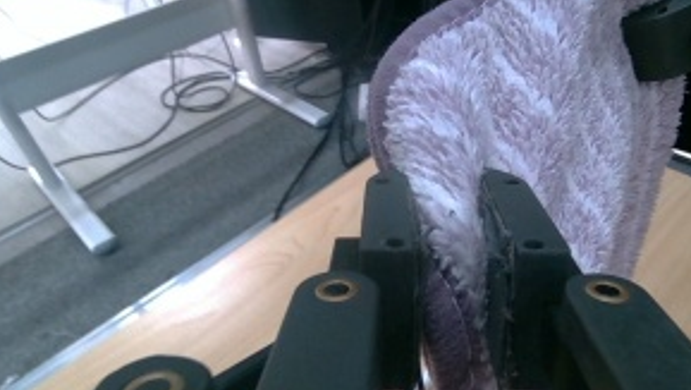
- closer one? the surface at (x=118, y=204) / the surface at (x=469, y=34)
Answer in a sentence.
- Between the surface at (x=469, y=34) and the surface at (x=118, y=204), the nearer to the camera turns out to be the surface at (x=469, y=34).
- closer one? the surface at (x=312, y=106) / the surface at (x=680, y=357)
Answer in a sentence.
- Between the surface at (x=680, y=357) and the surface at (x=312, y=106), the nearer to the camera turns out to be the surface at (x=680, y=357).
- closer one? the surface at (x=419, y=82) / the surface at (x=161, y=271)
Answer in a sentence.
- Between the surface at (x=161, y=271) and the surface at (x=419, y=82), the nearer to the camera turns out to be the surface at (x=419, y=82).
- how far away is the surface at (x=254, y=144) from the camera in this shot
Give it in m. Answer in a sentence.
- The range from the camera to the surface at (x=254, y=144) is 1.76 m.
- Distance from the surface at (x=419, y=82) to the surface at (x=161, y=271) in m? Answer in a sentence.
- A straight line from the surface at (x=161, y=271) to the surface at (x=419, y=82) would be 1.36 m long.
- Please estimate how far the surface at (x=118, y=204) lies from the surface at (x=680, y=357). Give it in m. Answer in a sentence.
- As the crow flies, the surface at (x=118, y=204) to the surface at (x=680, y=357) is 1.68 m.
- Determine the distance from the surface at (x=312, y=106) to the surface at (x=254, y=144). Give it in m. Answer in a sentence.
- The segment joining the surface at (x=312, y=106) and the surface at (x=254, y=144) has a length of 0.26 m.
